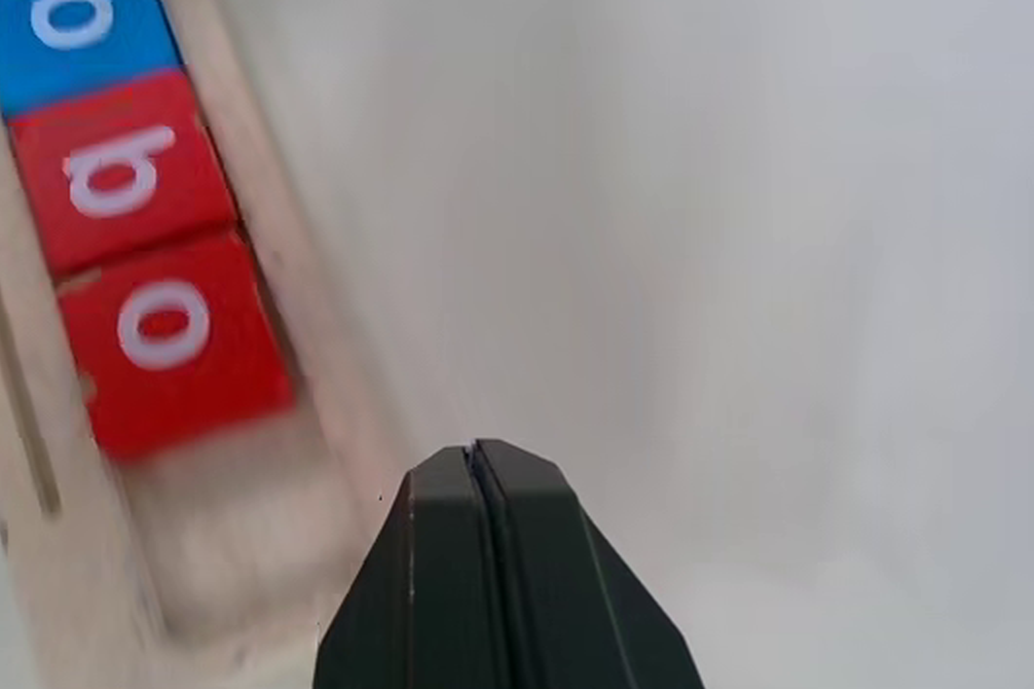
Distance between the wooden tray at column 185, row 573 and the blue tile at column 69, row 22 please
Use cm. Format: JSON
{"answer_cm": 10.0}
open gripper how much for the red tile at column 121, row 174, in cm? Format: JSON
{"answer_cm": 3.1}
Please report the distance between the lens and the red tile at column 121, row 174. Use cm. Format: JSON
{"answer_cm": 13.0}
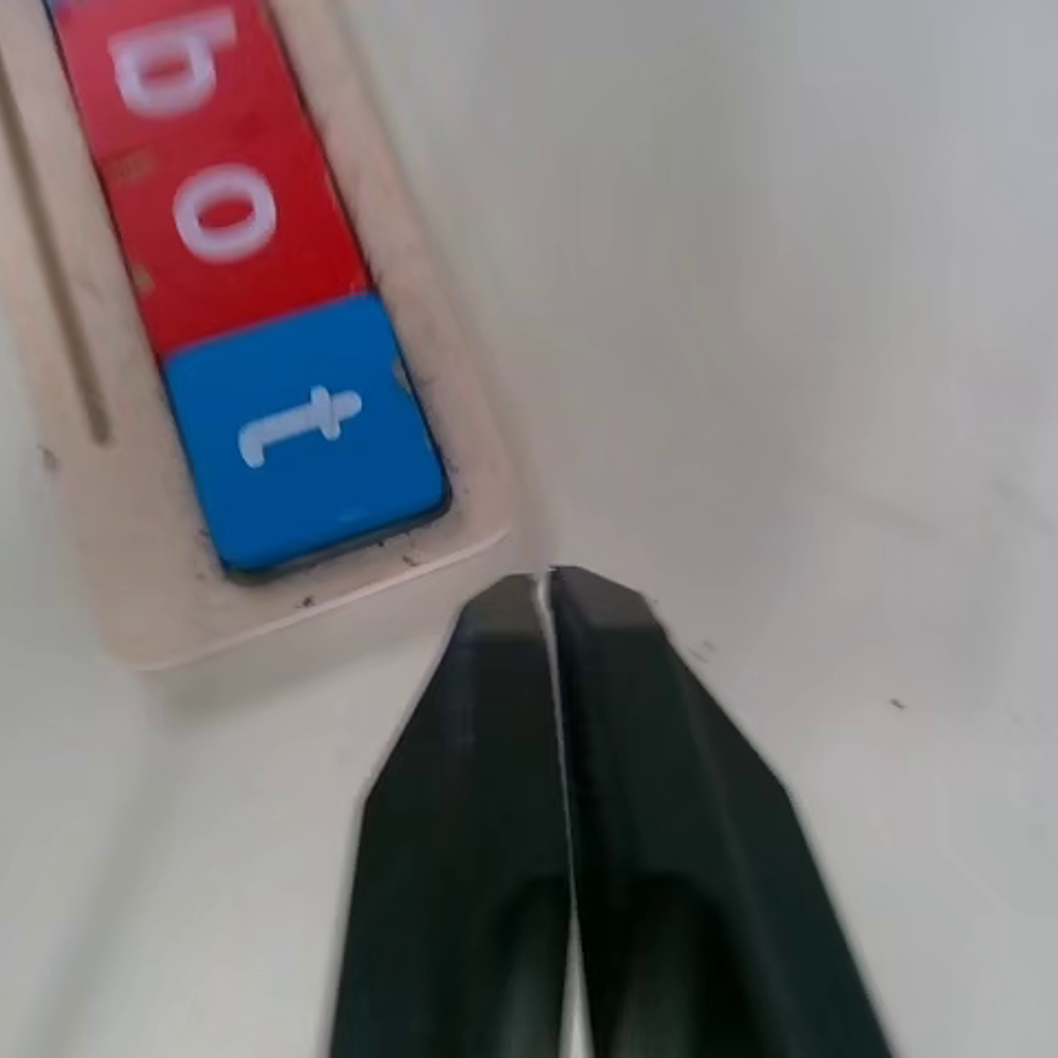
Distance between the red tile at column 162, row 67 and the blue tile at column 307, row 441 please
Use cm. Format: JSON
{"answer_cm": 6.8}
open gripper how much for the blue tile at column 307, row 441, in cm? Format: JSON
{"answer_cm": 3.2}
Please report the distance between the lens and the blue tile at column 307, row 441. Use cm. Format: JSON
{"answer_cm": 12.1}
